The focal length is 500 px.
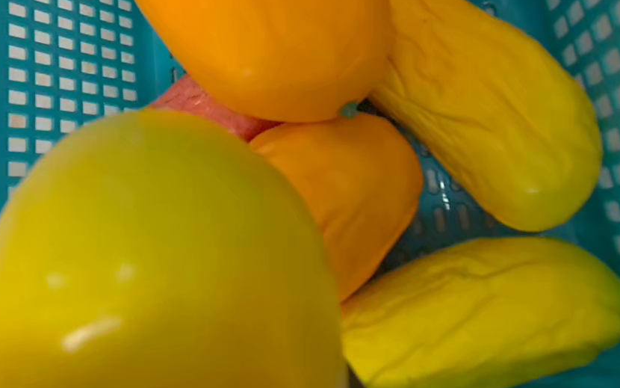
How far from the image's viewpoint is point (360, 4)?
0.507ft

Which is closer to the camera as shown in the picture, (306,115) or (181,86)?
(306,115)

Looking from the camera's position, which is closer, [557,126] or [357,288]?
[557,126]

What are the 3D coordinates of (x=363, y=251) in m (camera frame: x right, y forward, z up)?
(0.016, 0.187, -0.017)

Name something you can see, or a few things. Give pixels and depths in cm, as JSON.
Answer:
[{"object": "smooth yellow-orange mango", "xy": [157, 334], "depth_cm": 5.9}]

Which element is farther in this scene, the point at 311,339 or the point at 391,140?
the point at 391,140

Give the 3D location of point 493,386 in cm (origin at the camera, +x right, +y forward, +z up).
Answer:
(5.8, 20.1, -5.8)

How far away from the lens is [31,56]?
0.21 metres

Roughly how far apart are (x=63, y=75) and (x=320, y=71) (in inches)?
5.67

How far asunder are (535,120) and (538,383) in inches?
3.66

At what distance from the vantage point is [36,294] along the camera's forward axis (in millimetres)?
58

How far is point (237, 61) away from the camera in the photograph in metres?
0.16

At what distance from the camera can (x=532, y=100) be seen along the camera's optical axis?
0.18 metres

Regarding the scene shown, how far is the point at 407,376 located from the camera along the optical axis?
197 millimetres

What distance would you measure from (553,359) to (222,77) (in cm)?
13.6

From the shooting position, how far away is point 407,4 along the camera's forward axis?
0.19 meters

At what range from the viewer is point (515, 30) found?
18.5 centimetres
